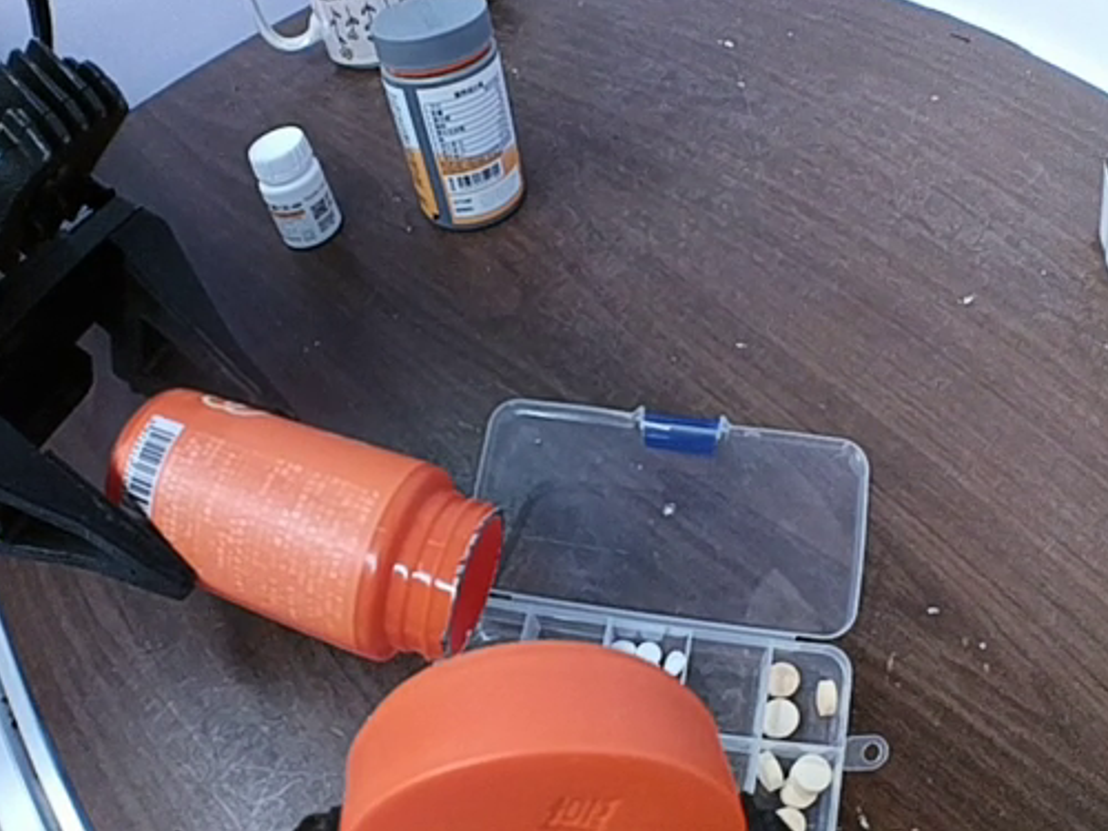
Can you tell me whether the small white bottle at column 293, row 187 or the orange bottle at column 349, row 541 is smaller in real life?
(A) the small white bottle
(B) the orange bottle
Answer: (A)
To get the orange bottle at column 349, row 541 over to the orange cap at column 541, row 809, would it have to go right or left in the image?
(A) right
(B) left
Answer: (A)
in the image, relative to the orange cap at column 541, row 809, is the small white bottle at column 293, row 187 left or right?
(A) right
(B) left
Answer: (B)
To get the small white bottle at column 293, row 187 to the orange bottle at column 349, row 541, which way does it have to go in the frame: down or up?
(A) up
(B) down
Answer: (B)
